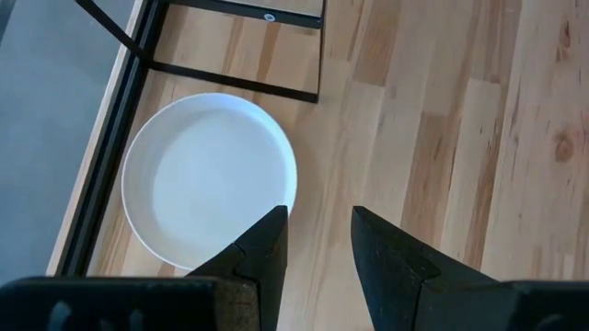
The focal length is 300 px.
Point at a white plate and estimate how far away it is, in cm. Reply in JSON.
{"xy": [209, 168], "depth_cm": 33.4}
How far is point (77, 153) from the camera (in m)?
1.182
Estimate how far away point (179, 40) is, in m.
0.357
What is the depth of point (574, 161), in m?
0.315
